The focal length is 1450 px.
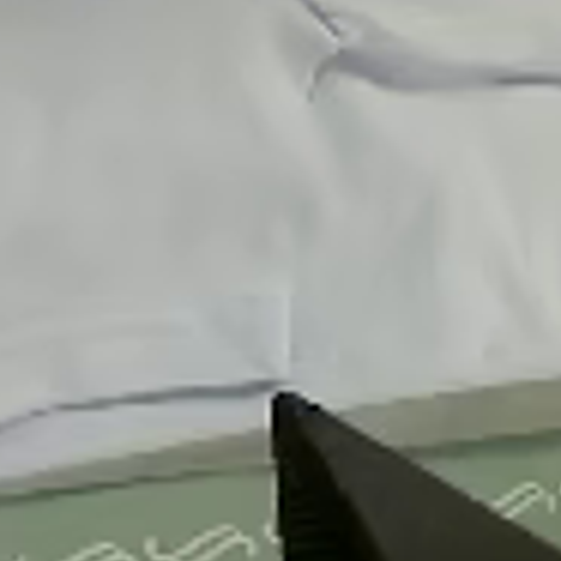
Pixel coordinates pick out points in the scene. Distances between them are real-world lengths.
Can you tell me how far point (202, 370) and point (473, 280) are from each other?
9.3cm

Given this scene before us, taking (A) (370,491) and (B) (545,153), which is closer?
(A) (370,491)

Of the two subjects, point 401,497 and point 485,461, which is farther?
point 485,461

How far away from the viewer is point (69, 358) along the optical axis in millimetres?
338

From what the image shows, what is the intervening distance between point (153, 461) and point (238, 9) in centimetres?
11.6

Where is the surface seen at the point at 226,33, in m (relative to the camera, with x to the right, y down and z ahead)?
(-0.014, -0.063, 0.366)

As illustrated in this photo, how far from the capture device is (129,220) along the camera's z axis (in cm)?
34.8

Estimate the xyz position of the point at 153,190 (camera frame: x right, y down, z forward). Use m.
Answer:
(-0.031, -0.022, 0.353)

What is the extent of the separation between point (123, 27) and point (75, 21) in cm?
1.3

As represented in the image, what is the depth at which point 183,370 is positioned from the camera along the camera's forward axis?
1.171ft

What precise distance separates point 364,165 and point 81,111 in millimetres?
86

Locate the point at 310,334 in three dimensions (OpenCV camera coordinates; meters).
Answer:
(0.008, 0.014, 0.380)

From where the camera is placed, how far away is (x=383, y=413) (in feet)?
1.291

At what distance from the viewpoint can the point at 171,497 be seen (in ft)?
1.161

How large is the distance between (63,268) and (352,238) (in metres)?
0.087

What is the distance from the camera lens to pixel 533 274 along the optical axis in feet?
1.403

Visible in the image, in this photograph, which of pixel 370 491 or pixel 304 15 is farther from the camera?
pixel 304 15

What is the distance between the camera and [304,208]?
37.9 cm

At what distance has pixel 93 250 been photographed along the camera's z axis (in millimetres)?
342

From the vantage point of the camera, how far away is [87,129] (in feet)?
1.122

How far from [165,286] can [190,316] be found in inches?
0.40
